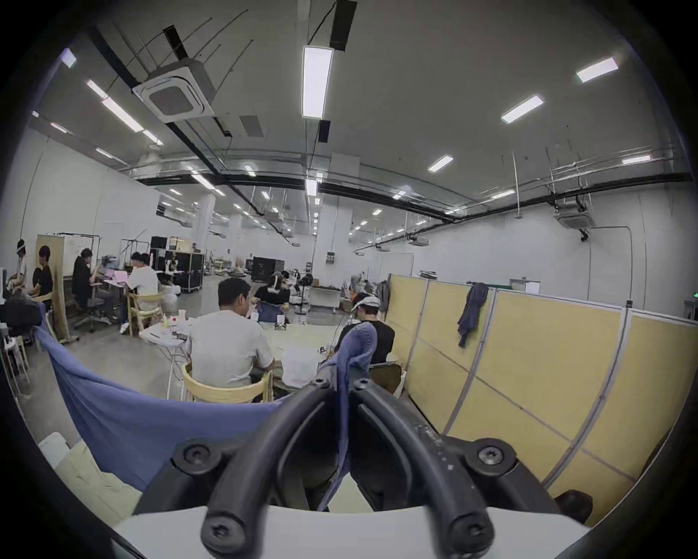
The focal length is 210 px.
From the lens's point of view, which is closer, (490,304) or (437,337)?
(490,304)

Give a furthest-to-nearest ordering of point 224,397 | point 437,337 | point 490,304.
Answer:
point 437,337 > point 490,304 > point 224,397

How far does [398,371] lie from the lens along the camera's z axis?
4.322ft

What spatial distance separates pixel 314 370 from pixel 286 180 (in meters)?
5.500

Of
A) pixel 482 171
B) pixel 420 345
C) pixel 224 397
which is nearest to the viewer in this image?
pixel 224 397

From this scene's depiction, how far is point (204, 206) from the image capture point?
6304 mm

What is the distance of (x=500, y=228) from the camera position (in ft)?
19.697

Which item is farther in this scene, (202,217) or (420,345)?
(202,217)

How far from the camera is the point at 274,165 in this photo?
5.395m

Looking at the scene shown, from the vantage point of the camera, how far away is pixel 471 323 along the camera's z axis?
1.377 m

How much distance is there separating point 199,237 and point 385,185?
693.5cm

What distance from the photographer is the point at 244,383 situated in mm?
943

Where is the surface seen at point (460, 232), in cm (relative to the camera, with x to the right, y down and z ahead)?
(448.7, -190.6, 739.3)

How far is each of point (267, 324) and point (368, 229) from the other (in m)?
6.018

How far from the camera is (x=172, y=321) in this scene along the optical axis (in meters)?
1.205

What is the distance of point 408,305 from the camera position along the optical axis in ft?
8.290

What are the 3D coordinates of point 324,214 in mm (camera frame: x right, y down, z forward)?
(-790, -2087, 6326)

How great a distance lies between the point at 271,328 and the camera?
2.527 metres

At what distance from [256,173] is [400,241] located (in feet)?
19.462

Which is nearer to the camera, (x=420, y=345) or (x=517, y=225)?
(x=420, y=345)

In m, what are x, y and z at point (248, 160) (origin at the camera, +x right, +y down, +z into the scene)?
(-3.138, -3.728, 5.231)

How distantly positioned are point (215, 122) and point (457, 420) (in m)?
8.123

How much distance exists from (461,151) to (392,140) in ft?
6.606
